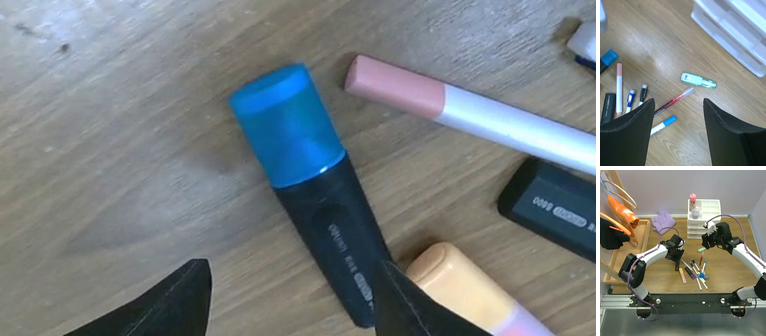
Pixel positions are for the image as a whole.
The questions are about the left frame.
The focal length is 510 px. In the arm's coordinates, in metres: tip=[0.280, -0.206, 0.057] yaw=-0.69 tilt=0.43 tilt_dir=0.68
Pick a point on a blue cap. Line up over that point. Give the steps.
Blue cap: at (288, 129)
Spot straight below the gripper: (285, 221)
Error right in the picture: about 0.002 m
Error up in the picture: about 0.035 m
Picture right, in the arm's axes = (cos(yaw), sin(yaw)) = (cos(-0.69), sin(-0.69)) = (0.771, -0.637)
Picture up, in the arm's axes = (-sin(yaw), cos(yaw)) = (0.637, 0.771)
Move = error right * picture right + error up * picture up = 0.002 * (0.771, -0.637) + 0.035 * (0.637, 0.771) = (0.024, 0.026) m
Goal = tip + move = (0.280, -0.206) + (0.024, 0.026) = (0.304, -0.180) m
Distance to move = sqrt(0.024^2 + 0.026^2) = 0.035 m
Lined up before moving (within 0.02 m)? 0.035 >= 0.02, so no
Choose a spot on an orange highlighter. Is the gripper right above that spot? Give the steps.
Orange highlighter: at (465, 290)
Spot straight below the gripper: (285, 221)
Error right in the picture: about 0.066 m
Error up in the picture: about -0.030 m
Picture right, in the arm's axes = (cos(yaw), sin(yaw)) = (cos(-0.69), sin(-0.69)) = (0.771, -0.637)
Picture up, in the arm's axes = (-sin(yaw), cos(yaw)) = (0.637, 0.771)
Move = error right * picture right + error up * picture up = 0.066 * (0.771, -0.637) + (-0.030) * (0.637, 0.771) = (0.032, -0.065) m
Goal = tip + move = (0.280, -0.206) + (0.032, -0.065) = (0.312, -0.271) m
Distance to move = sqrt(0.032^2 + (-0.065)^2) = 0.072 m
Lined up (within 0.02 m)? 0.072 >= 0.02, so no
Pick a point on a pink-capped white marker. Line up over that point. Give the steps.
Pink-capped white marker: at (505, 124)
Spot straight below the gripper: (285, 221)
Error right in the picture: about 0.073 m
Error up in the picture: about 0.032 m
Picture right, in the arm's axes = (cos(yaw), sin(yaw)) = (cos(-0.69), sin(-0.69)) = (0.771, -0.637)
Picture up, in the arm's axes = (-sin(yaw), cos(yaw)) = (0.637, 0.771)
Move = error right * picture right + error up * picture up = 0.073 * (0.771, -0.637) + 0.032 * (0.637, 0.771) = (0.077, -0.022) m
Goal = tip + move = (0.280, -0.206) + (0.077, -0.022) = (0.357, -0.228) m
Distance to move = sqrt(0.077^2 + (-0.022)^2) = 0.080 m
Lined up before moving (within 0.02 m)? 0.080 >= 0.02, so no
